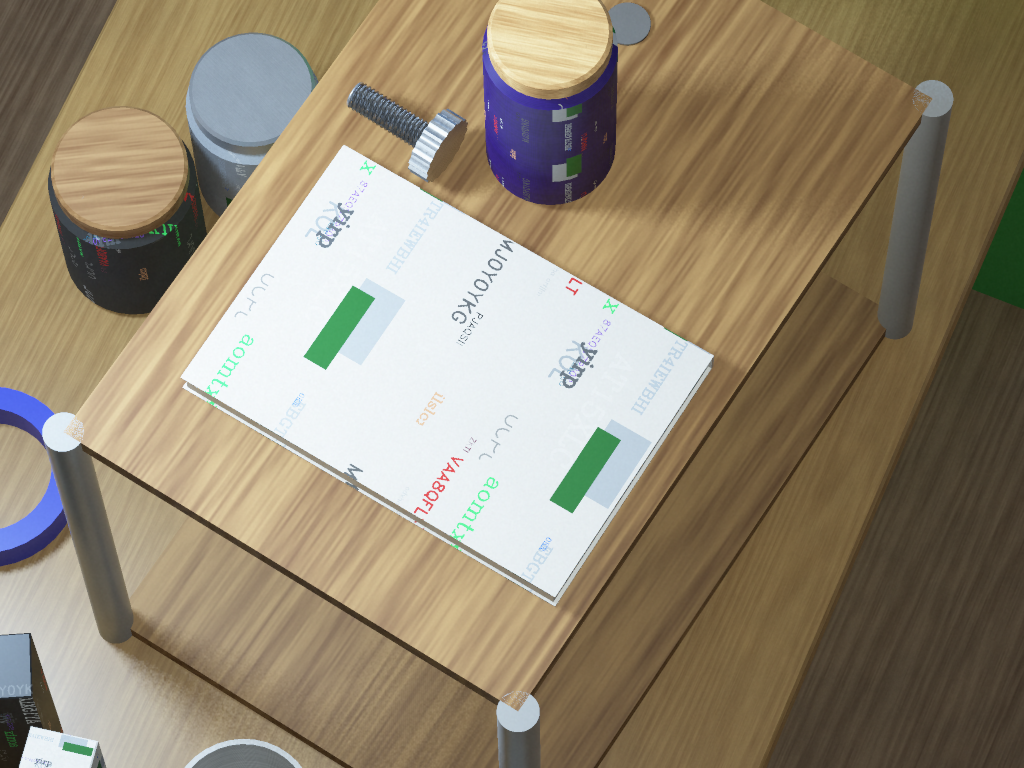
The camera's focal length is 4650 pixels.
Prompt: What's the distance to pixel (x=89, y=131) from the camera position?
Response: 2.66 m

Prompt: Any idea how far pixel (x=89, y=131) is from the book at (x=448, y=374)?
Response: 0.37 m

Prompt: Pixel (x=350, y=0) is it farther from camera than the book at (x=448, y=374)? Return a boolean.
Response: true

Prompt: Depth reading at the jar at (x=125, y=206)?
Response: 2.64 m

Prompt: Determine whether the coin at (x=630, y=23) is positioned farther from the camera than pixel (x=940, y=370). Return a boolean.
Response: false

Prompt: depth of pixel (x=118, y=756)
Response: 2.65 m

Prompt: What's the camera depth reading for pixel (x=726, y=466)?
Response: 2.70 m

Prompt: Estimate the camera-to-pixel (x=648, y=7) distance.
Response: 2.48 m

